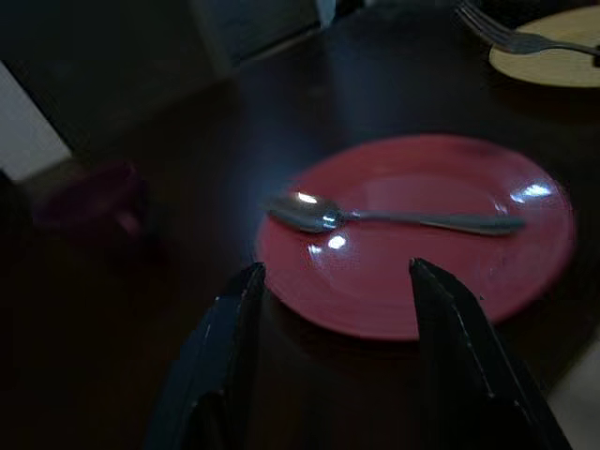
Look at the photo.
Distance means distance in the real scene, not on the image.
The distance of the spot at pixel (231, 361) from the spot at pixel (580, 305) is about 205 mm.
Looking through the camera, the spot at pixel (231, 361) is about 70 mm away.
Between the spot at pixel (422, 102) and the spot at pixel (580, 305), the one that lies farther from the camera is the spot at pixel (422, 102).
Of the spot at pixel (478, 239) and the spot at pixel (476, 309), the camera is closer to the spot at pixel (476, 309).
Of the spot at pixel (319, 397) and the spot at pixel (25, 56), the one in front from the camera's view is the spot at pixel (319, 397).
